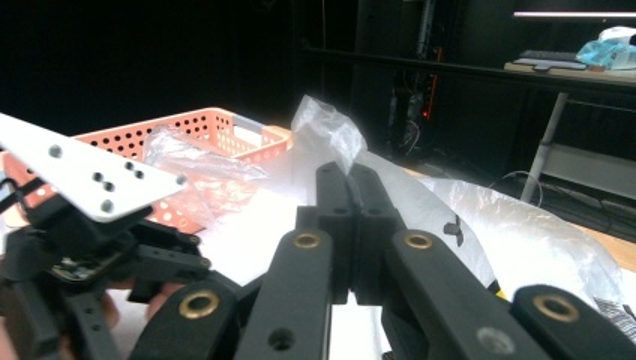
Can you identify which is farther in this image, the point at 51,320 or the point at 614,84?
the point at 614,84

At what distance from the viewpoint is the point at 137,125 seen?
0.477 m

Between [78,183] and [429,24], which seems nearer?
[78,183]

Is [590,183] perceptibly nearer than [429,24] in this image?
Yes

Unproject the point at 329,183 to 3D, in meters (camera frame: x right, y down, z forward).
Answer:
(0.004, 0.001, 0.100)

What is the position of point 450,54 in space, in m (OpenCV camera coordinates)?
(0.804, -0.755, 1.959)

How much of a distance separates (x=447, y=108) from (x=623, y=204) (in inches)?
37.77

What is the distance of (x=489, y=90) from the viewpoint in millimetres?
1673

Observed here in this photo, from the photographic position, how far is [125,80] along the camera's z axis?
1.141m

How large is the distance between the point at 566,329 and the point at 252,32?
5.225 feet

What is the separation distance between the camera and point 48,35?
938mm

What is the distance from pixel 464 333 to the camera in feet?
0.158

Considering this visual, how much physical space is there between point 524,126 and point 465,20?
747mm

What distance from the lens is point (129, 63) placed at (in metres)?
1.135

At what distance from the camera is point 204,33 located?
4.369ft

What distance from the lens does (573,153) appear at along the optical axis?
4.489ft

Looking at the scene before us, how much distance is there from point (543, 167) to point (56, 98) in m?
1.883
